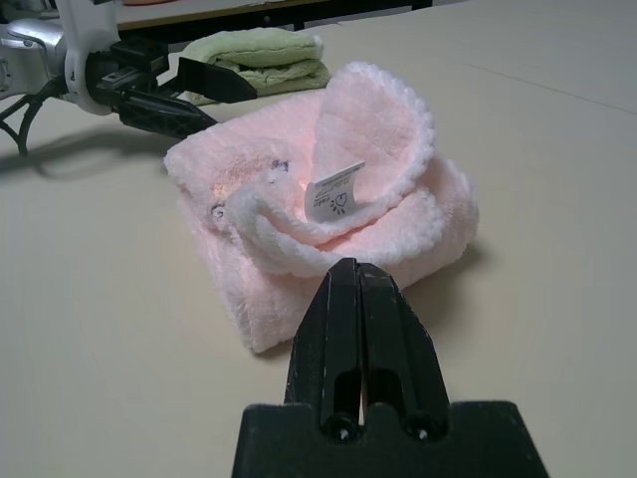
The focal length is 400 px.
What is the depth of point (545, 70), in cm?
48.7
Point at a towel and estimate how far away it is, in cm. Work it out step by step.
Position in the image: (244, 171)
Opposite edges: (202, 255), (433, 150)
Size in the image = √((433 - 202)² + (255 - 150)²) = 254 px
True size ≈ 13.8 cm
Distance = focal length · true size / size in the image = 400 · 13.8 / 254 = 21.7 cm
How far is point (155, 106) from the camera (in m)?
0.299
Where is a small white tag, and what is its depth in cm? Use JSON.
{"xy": [330, 201], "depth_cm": 17.3}
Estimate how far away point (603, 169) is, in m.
0.291
